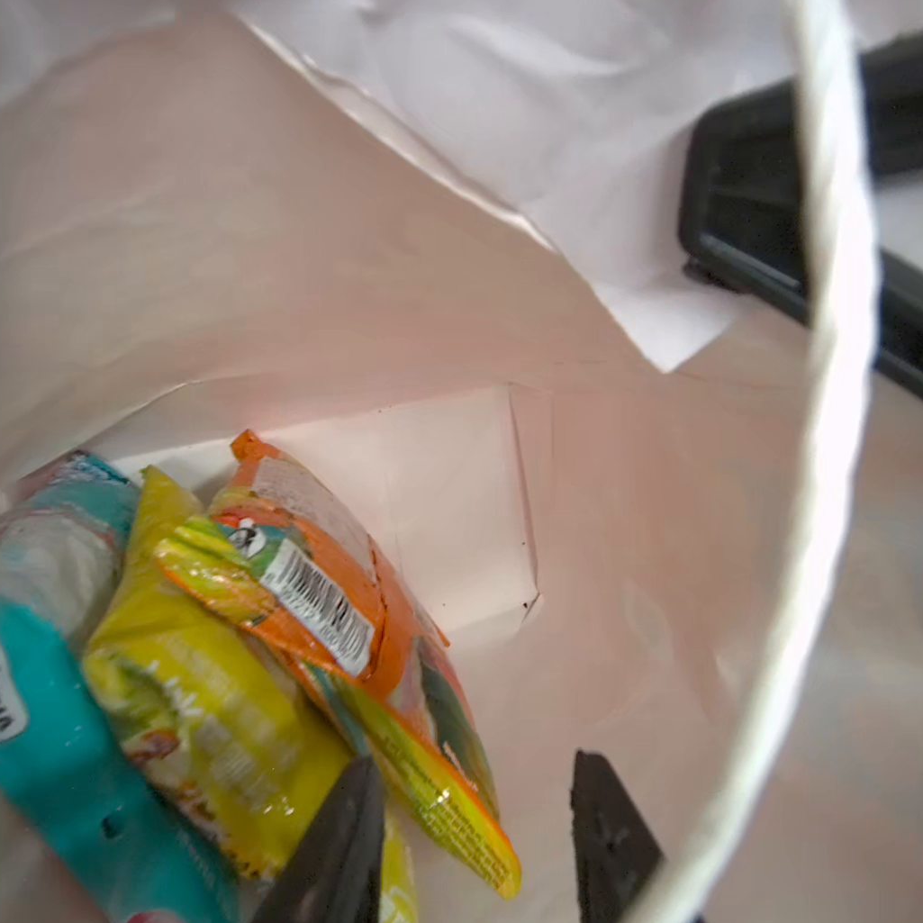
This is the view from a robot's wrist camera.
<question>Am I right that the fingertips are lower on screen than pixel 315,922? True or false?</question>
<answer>False</answer>
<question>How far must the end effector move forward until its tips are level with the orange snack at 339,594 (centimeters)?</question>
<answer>8 cm</answer>
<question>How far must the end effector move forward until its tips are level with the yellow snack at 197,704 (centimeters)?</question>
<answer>4 cm</answer>
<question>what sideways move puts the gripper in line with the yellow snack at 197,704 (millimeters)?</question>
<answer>65 mm to the left</answer>
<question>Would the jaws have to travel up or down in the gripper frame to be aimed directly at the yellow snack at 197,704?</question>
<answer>Down</answer>
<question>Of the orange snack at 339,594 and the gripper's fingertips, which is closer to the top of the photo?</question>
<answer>The orange snack at 339,594</answer>
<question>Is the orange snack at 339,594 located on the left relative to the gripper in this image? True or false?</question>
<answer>True</answer>
